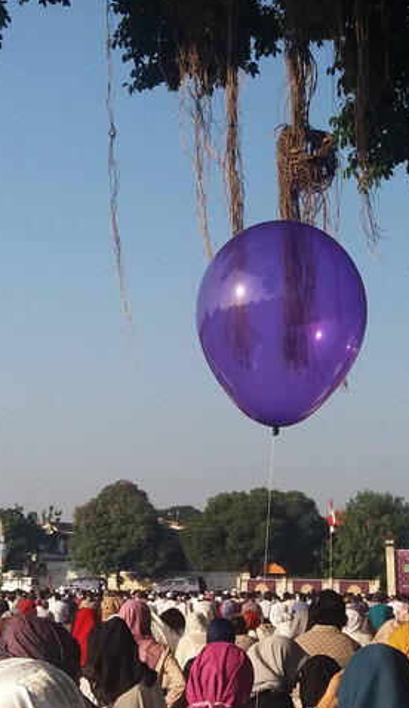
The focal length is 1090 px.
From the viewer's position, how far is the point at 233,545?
194 feet

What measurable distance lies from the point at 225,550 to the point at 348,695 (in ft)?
186

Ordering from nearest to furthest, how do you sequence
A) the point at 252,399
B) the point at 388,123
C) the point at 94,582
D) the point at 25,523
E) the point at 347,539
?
1. the point at 252,399
2. the point at 388,123
3. the point at 94,582
4. the point at 347,539
5. the point at 25,523

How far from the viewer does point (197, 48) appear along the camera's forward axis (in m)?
5.85

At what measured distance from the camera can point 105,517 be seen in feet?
193

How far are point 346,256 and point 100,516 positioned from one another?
180ft

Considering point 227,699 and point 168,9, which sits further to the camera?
point 168,9

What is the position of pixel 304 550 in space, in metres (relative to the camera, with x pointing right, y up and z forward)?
(5.47, -10.74, 60.49)

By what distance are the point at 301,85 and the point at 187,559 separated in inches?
2291

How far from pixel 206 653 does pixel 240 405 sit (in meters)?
1.30

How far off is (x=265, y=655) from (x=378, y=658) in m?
3.51

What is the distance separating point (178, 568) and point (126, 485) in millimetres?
6117

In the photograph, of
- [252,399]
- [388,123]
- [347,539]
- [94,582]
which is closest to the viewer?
[252,399]

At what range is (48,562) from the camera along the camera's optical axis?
72080mm

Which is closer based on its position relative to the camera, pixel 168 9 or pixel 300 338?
pixel 300 338

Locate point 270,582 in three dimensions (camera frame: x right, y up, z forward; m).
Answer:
(2.04, -7.09, 34.23)

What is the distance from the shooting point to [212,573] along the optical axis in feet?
194

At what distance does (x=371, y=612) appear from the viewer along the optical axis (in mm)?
13076

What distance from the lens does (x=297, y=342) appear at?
5.01 m

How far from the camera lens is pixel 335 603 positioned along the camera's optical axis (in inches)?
356

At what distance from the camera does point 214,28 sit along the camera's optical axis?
593cm

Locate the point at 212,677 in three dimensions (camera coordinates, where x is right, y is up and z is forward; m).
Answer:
(0.03, -1.29, 4.41)

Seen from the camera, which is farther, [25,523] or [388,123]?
[25,523]
